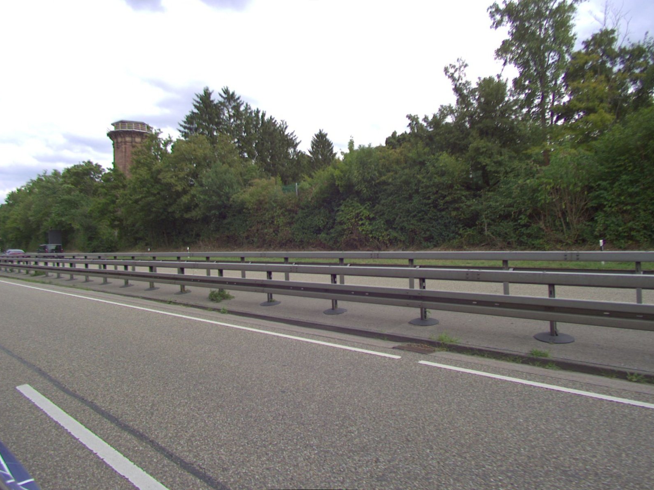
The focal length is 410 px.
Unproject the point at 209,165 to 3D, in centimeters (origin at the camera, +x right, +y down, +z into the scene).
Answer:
(-1291, -849, 4441)

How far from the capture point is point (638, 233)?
18.6m

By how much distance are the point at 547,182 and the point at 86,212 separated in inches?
2639

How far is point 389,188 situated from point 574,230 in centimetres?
1093

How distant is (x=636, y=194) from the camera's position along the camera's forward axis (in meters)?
19.3

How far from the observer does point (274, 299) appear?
9745 mm

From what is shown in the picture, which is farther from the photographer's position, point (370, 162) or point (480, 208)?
point (370, 162)

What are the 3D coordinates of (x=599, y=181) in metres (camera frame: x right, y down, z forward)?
(13.74, -3.12, 20.99)

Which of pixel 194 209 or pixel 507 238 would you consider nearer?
pixel 507 238

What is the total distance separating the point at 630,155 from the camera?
18835mm

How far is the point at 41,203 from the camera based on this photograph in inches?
2971

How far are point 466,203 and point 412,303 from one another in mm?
18305

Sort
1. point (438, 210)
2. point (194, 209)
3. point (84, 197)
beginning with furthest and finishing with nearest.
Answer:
1. point (84, 197)
2. point (194, 209)
3. point (438, 210)

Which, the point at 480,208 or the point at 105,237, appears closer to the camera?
the point at 480,208

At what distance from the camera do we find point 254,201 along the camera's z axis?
36.1m

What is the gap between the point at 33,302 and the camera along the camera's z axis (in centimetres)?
1133

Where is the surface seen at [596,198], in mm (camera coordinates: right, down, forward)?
(12846, -2157, 19839)

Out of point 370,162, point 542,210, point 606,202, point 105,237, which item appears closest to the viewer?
point 606,202

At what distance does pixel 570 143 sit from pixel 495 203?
14.7 ft

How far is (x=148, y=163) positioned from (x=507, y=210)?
125ft

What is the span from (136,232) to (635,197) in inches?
2099

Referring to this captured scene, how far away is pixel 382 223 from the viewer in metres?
27.2

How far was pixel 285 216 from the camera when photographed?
3465cm
